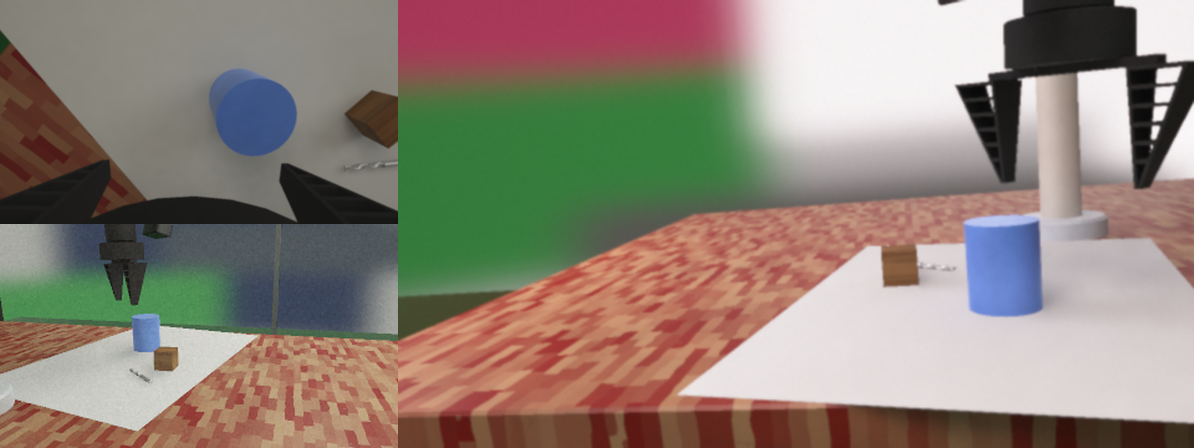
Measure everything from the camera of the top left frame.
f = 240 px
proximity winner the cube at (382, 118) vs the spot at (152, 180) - The cube at (382, 118)
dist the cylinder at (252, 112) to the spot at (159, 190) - 5.1 in
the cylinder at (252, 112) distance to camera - 5.7 in
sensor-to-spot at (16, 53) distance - 7.4 in
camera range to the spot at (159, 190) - 8.9 in
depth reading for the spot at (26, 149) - 8.3 in
